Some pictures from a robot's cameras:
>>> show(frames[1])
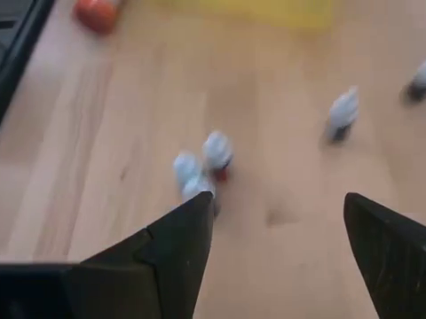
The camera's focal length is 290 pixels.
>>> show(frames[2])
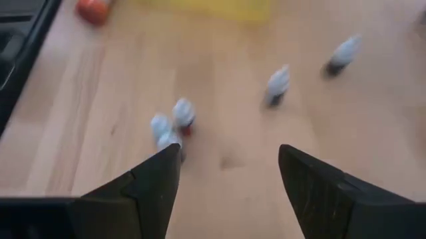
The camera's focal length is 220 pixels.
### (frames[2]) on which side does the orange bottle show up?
left

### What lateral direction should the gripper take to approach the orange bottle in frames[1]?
left

